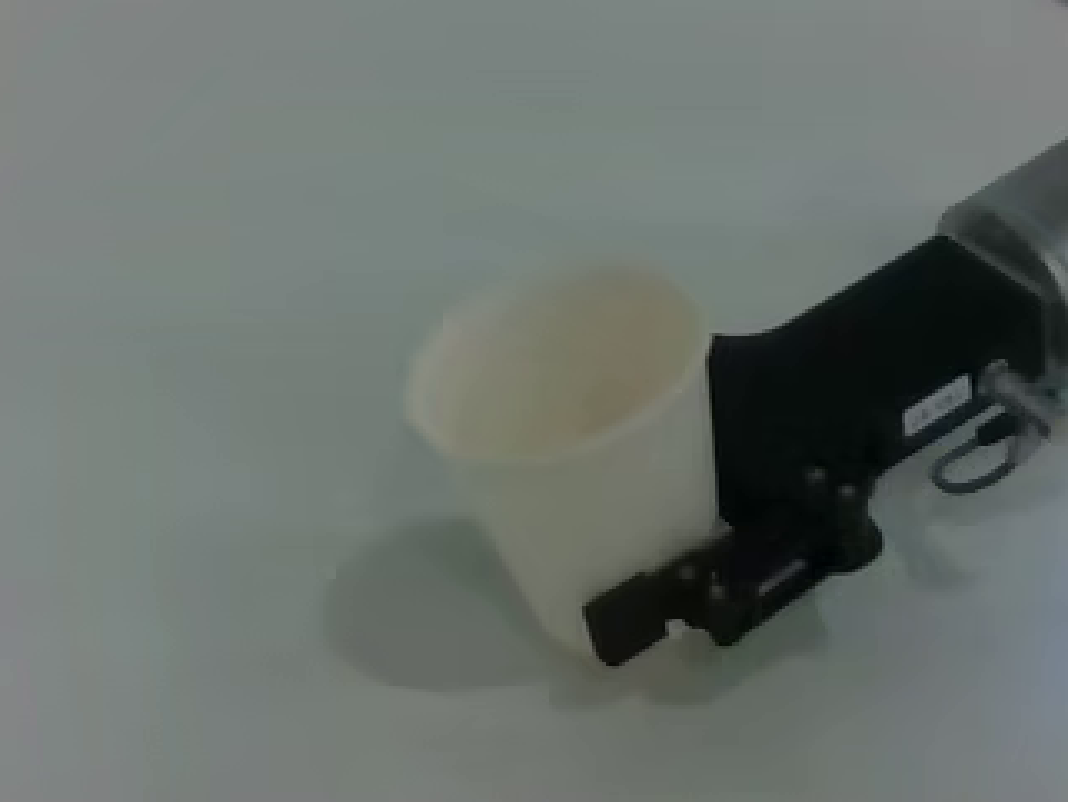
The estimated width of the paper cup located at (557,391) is 3 inches.
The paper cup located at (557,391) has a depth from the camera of 20 inches.
